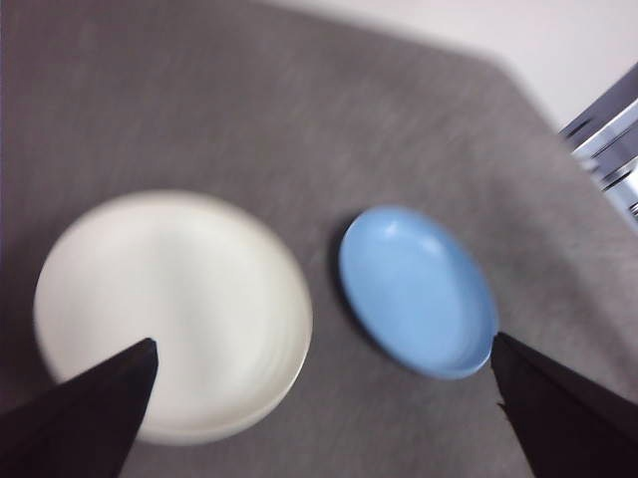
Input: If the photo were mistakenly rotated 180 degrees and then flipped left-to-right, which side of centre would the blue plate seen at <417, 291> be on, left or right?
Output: right
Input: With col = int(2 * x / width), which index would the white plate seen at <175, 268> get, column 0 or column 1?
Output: column 0
